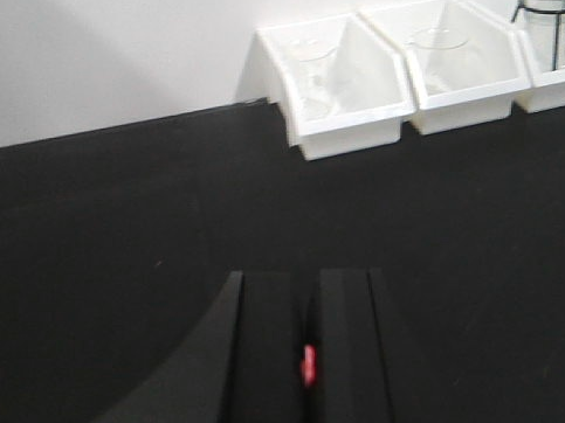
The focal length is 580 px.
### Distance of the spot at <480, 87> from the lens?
The depth is 70.8 cm.

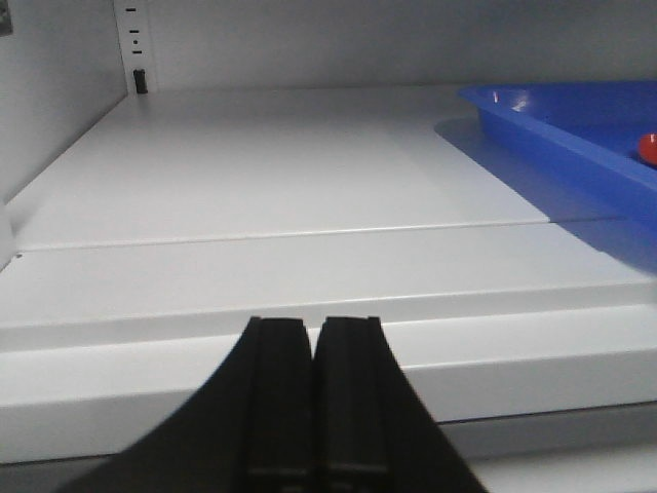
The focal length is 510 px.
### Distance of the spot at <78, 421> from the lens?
The depth is 14.6 cm.

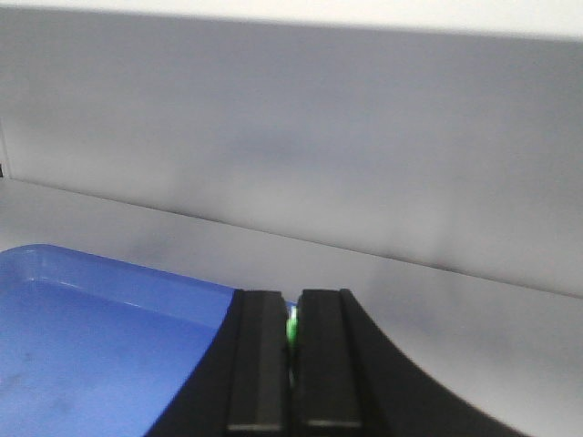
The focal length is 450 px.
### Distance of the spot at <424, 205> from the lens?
The depth is 50.5 cm.

